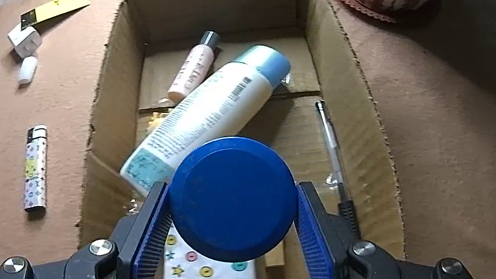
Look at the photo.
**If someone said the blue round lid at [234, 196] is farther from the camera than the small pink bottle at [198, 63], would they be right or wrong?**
Wrong

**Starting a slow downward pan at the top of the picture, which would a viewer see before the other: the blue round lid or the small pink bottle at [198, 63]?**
The small pink bottle

